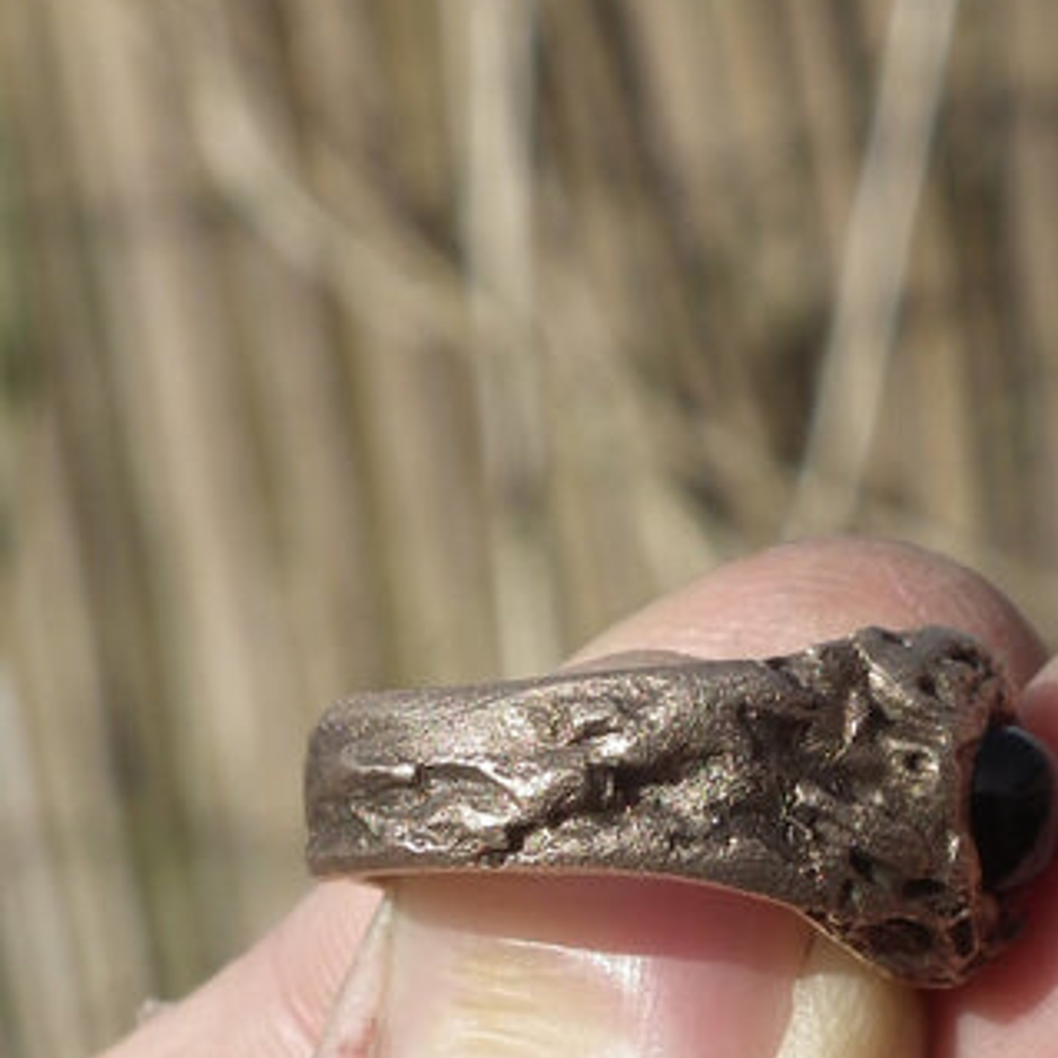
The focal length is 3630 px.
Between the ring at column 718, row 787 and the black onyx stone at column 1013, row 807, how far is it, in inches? About 0.4 in apart.
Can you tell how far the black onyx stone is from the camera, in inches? 4.9 in from the camera.
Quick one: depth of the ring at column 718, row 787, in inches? It's 4.7 in away.
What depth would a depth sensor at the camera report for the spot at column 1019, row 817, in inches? It's roughly 4.9 in from the lens.
